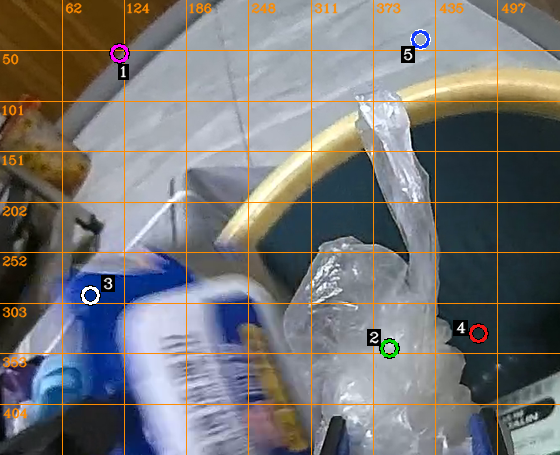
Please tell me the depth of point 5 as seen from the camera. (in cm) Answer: roughly 75.7 cm
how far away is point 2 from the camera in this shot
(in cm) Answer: roughly 11.4 cm
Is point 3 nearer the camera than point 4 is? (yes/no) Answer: yes
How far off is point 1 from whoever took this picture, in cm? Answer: roughly 162.7 cm
